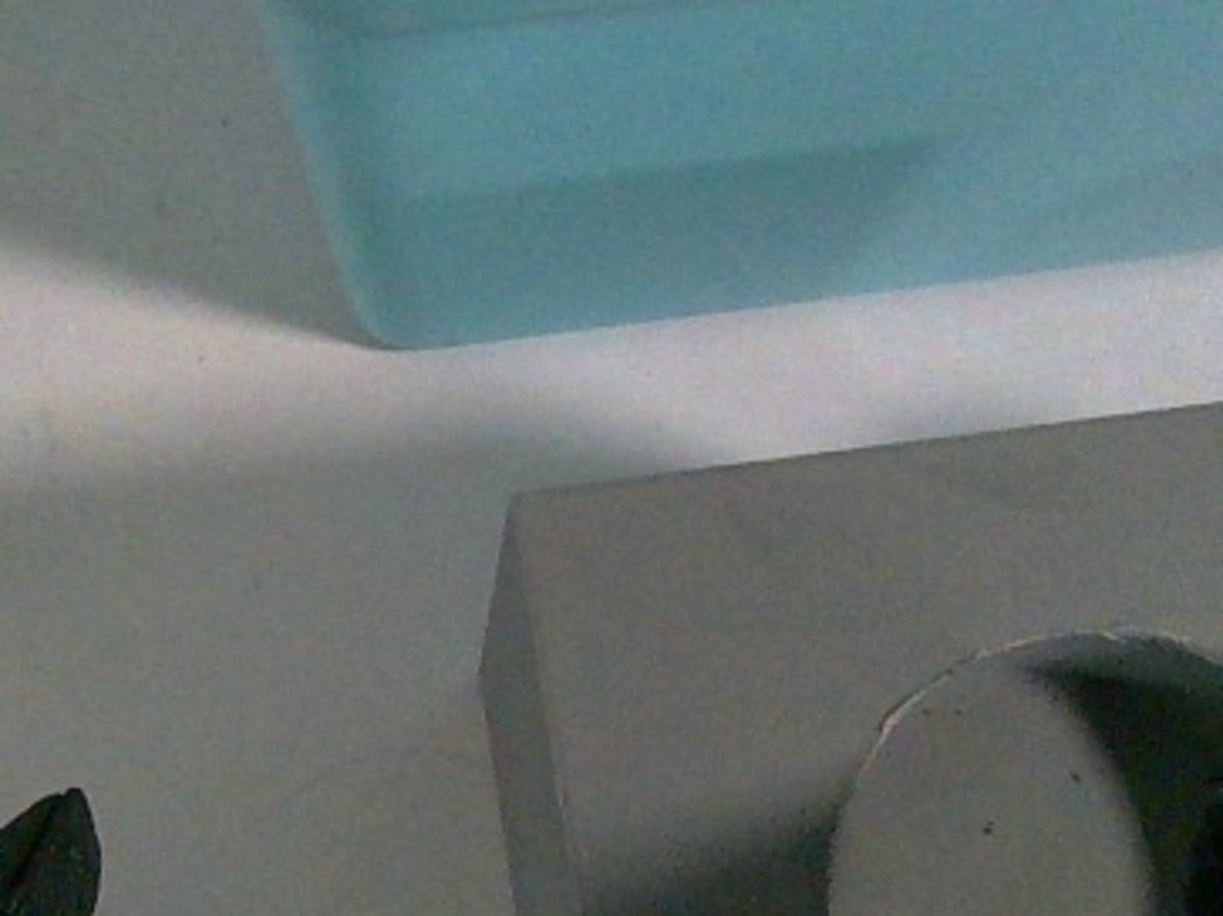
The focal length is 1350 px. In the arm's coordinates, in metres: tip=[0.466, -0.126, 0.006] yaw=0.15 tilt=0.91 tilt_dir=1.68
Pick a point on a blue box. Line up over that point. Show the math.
Blue box: pixel (678, 1)
Where the gripper would land: (602, 820)
Offset right in the picture: about 0.006 m
Offset up in the picture: about 0.070 m
Picture right, in the arm's axes = (cos(yaw), sin(yaw)) = (cos(0.15), sin(0.15)) = (0.989, 0.149)
Picture up, in the arm's axes = (-sin(yaw), cos(yaw)) = (-0.149, 0.989)
Move = offset right * picture right + offset up * picture up = 0.006 * (0.989, 0.149) + 0.070 * (-0.149, 0.989) = (-0.004, 0.070) m
Target = tip + move = (0.466, -0.126) + (-0.004, 0.070) = (0.462, -0.056) m
Length of the move = sqrt((-0.004)^2 + 0.070^2) = 0.070 m
Lined up before the move (within 0.02 m)? 0.070 >= 0.02, so no
